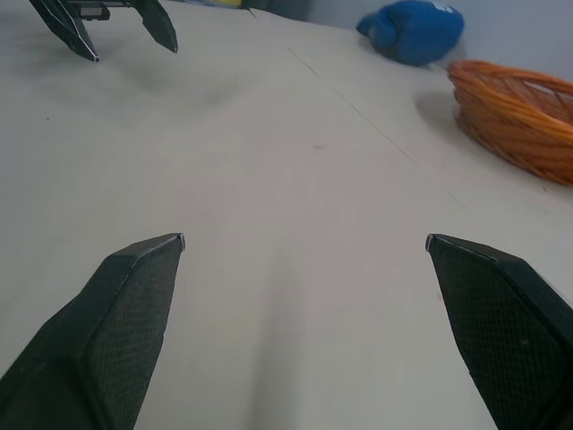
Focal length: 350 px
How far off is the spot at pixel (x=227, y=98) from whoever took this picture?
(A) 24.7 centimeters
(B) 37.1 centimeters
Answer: B
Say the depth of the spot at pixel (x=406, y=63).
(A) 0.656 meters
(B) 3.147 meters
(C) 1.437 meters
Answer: A
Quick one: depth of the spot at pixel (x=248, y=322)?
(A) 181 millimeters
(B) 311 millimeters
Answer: A
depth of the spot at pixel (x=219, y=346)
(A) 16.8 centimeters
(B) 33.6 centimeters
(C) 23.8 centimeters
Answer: A
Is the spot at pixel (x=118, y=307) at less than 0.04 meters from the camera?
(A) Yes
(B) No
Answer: B
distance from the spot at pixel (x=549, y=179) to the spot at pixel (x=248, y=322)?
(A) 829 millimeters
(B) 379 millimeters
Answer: B
